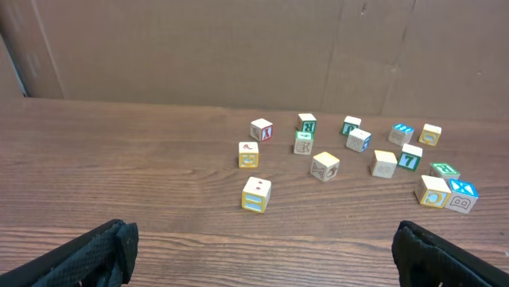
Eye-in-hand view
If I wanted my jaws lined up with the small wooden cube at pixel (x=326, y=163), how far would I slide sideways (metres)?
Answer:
Maybe 0.105 m right.
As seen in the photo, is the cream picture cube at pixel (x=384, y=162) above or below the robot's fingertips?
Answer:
In the photo, the cream picture cube at pixel (x=384, y=162) is above the robot's fingertips.
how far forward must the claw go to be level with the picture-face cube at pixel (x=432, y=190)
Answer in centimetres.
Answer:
21.3 cm forward.
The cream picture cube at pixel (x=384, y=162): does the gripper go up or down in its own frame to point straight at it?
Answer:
Move the gripper down.
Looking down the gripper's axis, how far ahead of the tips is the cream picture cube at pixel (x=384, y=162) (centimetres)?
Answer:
About 27.3 cm, forward only.
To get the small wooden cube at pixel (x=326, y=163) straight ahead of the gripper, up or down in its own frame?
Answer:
It's down.
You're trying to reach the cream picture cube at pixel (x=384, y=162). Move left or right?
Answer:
From what I can see, right.
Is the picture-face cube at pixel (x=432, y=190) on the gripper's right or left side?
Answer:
I'd say right.
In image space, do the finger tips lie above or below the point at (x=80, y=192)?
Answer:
The finger tips appear below the point at (x=80, y=192) in the image.
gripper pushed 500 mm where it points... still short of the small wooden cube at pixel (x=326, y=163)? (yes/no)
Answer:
No.
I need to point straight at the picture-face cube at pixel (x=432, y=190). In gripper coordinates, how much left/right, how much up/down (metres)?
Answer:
Shift 0.239 m right and 0.135 m down.
